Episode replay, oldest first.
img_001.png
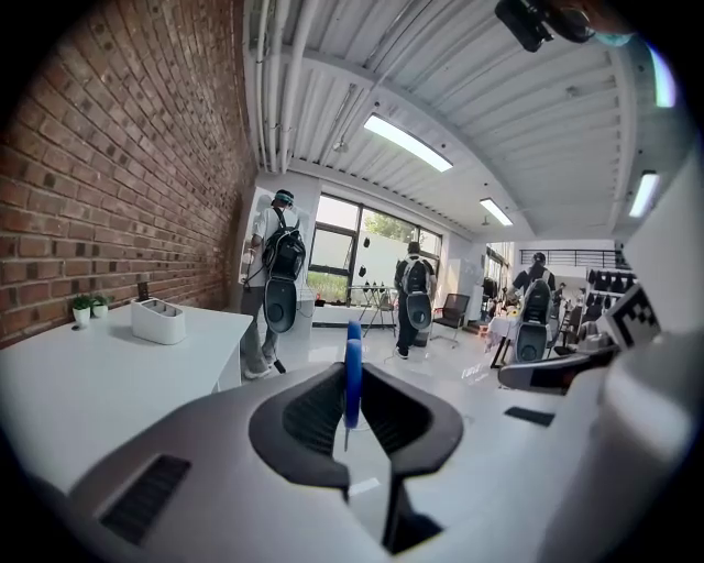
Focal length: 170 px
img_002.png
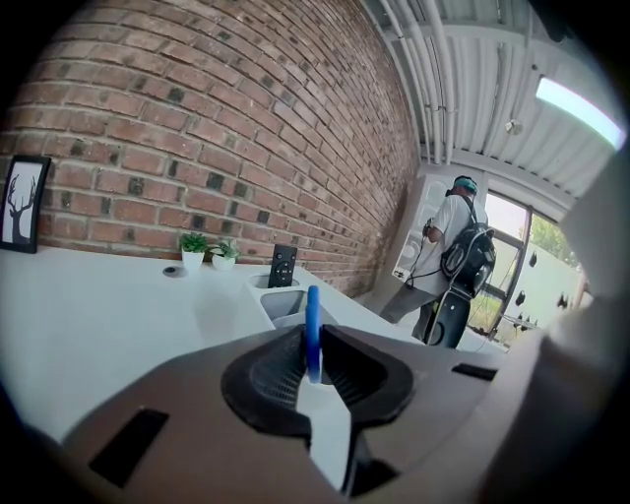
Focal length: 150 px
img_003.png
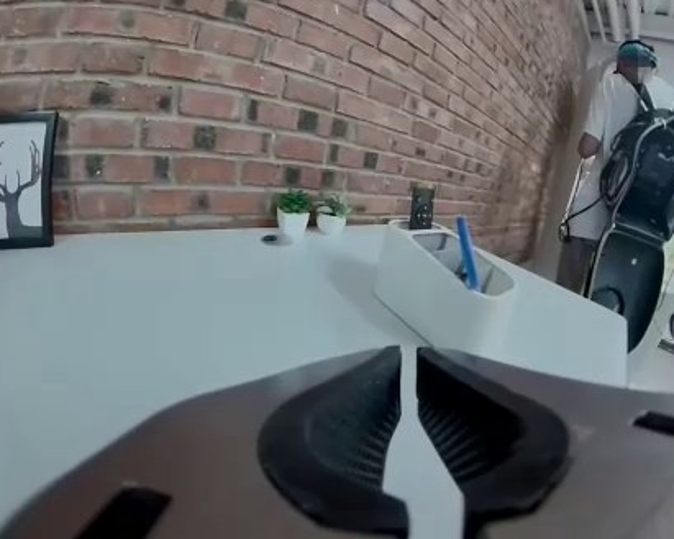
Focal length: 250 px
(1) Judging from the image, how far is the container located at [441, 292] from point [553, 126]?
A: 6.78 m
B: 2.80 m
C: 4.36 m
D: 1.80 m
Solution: D
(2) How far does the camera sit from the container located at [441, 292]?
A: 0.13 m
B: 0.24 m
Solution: B
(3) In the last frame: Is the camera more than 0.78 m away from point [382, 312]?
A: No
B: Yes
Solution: A
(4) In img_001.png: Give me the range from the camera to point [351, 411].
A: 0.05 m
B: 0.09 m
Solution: B
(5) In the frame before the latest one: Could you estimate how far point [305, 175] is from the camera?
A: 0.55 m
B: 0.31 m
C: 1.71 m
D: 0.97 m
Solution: A
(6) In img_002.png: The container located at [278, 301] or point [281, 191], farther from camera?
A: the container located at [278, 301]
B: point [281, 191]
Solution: B
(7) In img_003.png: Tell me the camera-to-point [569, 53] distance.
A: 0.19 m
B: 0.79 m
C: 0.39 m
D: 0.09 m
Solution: B
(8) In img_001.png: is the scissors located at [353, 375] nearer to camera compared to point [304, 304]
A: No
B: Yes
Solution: B
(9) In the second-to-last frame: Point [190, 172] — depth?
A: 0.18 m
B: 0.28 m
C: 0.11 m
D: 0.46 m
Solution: B
